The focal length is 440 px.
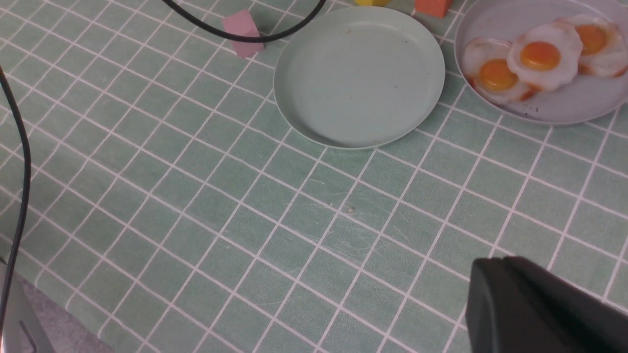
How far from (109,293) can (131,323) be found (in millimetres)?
41

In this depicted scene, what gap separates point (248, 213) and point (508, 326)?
15.60 inches

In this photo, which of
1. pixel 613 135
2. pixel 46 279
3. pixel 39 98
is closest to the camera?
pixel 613 135

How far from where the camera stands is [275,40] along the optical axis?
0.550 m

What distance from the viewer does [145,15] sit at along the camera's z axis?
60.3cm

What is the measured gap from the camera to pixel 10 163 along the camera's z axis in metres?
0.536

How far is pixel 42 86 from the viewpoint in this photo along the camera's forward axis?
580 millimetres

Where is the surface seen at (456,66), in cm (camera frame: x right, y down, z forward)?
(14.8, -13.2, 49.7)

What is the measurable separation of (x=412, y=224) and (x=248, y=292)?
17.2cm

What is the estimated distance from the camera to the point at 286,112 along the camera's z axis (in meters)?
0.489

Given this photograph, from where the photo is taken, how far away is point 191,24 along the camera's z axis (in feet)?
1.914

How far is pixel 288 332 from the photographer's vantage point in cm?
41.0

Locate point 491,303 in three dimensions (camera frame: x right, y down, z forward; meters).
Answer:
(0.034, 0.024, 0.090)

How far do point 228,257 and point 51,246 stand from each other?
202 mm

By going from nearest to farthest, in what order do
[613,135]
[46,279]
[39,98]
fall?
[613,135] → [46,279] → [39,98]

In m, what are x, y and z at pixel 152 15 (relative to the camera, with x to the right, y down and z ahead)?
(-0.229, -0.227, 0.600)

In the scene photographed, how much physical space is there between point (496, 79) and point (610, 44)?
0.125 m

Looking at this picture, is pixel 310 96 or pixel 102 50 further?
pixel 102 50

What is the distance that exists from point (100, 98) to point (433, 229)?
1.414 ft

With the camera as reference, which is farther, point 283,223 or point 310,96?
point 310,96

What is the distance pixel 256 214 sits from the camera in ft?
1.514

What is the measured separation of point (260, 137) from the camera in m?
0.498

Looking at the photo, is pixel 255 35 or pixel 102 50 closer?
pixel 255 35
